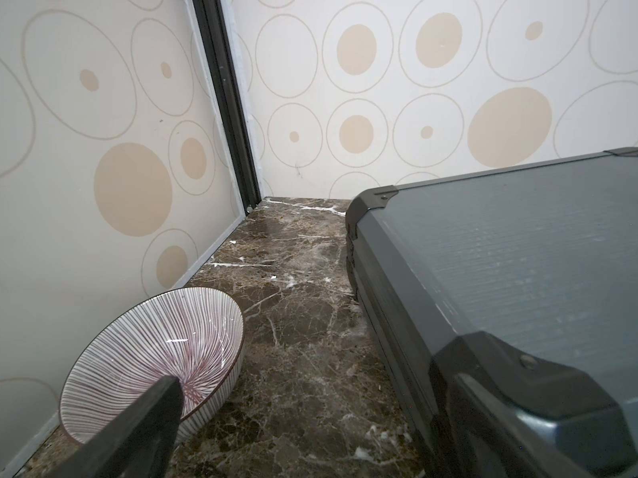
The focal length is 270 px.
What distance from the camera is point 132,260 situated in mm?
319

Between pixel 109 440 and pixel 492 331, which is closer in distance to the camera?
pixel 109 440

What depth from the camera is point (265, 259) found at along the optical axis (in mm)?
357

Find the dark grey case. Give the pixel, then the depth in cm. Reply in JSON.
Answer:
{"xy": [534, 269], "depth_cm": 15.5}

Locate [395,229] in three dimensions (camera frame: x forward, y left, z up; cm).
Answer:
(19.9, -5.6, 0.6)

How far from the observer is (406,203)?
0.230 meters

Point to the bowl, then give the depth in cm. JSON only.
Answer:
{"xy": [157, 343], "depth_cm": 22.5}

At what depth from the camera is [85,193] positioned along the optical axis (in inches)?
10.48

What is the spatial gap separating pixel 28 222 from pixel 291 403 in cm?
26.4

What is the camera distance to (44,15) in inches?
8.91

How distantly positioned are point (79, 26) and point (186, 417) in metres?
0.342

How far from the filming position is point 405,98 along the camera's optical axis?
0.417 meters

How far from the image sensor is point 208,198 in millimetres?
452

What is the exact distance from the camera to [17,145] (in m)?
0.214

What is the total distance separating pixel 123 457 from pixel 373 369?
19.0 centimetres

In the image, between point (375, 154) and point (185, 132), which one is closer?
point (185, 132)

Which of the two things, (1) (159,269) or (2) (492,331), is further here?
(1) (159,269)

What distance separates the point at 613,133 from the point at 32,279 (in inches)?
27.37

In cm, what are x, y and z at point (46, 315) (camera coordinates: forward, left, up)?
(23.8, 24.9, -6.5)
